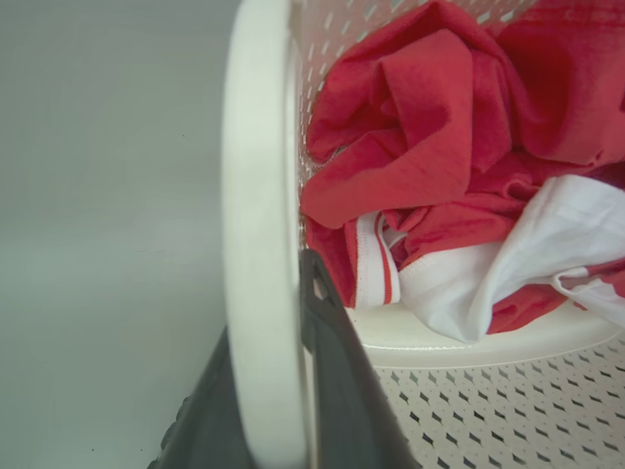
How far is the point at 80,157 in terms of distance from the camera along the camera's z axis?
320mm

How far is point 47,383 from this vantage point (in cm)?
27.7

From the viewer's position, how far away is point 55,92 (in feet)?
1.04

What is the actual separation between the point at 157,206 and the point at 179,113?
0.346ft

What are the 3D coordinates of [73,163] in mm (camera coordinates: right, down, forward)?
(-257, -78, 319)

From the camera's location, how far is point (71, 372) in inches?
11.20

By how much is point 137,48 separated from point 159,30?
1.27 inches

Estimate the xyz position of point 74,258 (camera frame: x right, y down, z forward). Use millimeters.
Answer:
(-254, 26, 312)

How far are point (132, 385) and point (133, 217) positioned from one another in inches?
6.85

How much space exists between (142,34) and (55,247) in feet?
0.83

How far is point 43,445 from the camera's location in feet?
0.86

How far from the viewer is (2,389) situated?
0.873ft

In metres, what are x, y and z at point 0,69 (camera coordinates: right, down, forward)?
(-0.338, -0.181, 0.305)

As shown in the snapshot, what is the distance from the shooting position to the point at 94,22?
324 millimetres

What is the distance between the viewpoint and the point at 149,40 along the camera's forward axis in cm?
33.5

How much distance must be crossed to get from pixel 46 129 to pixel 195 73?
0.568ft

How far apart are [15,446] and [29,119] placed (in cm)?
33.7

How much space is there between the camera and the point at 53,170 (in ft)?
1.04
